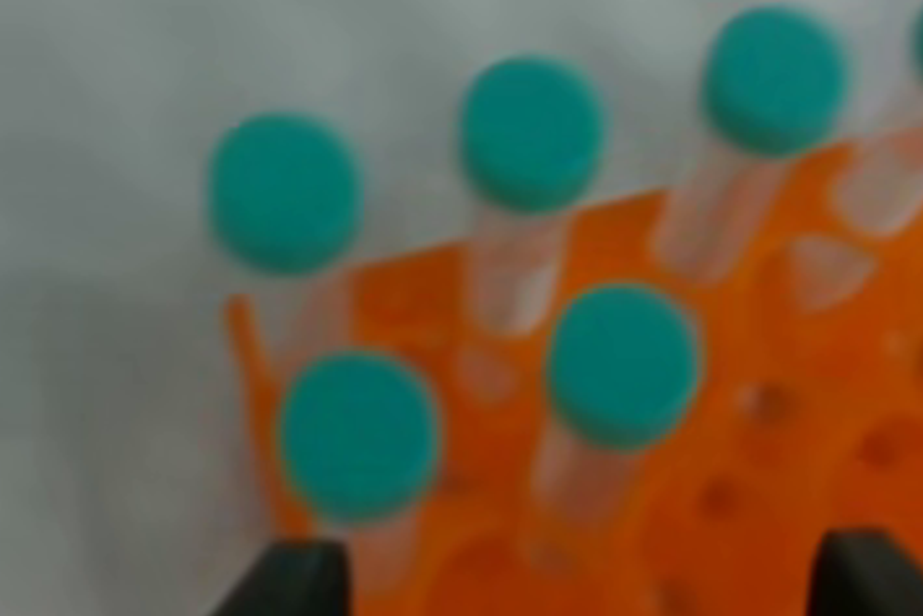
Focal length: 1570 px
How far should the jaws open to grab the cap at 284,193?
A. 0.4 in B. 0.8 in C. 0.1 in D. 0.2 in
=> B
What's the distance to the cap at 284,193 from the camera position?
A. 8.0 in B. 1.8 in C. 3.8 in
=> A
